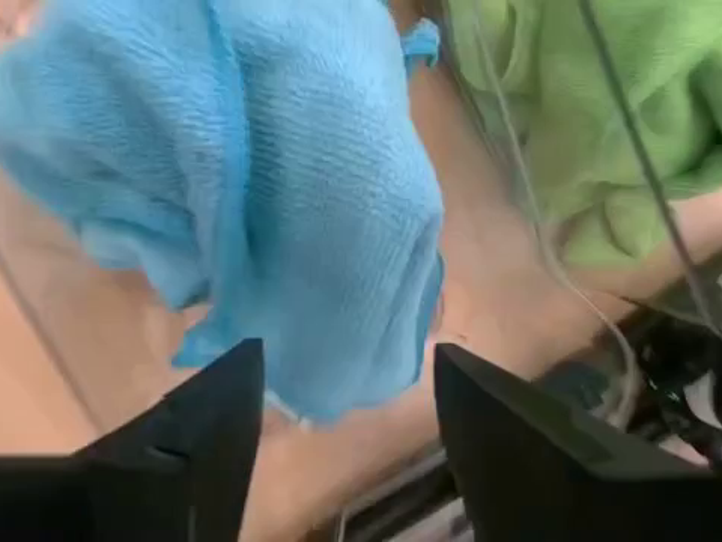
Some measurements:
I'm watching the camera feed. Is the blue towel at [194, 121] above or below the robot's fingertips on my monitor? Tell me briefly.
The blue towel at [194, 121] appears above the robot's fingertips in the picture.
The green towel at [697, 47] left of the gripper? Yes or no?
No.
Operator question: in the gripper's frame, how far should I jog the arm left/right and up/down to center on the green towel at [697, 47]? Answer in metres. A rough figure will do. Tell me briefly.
You'd move 0.13 metres right and 0.07 metres up.
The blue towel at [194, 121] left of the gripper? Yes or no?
Yes.
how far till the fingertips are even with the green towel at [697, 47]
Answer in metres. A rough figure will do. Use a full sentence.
The green towel at [697, 47] lies ahead of the gripper tips, along the gripper axis, by 0.10 metres.
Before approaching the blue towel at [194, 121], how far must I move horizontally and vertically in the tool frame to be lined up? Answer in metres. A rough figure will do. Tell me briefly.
Go 0.04 metres left and 0.05 metres up.
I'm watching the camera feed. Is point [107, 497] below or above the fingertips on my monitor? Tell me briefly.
In the picture, point [107, 497] is below the fingertips.
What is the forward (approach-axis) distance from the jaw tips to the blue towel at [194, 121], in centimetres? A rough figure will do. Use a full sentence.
Projected onto the approach axis, the distance from the fingertips to the blue towel at [194, 121] comes to 2 centimetres.
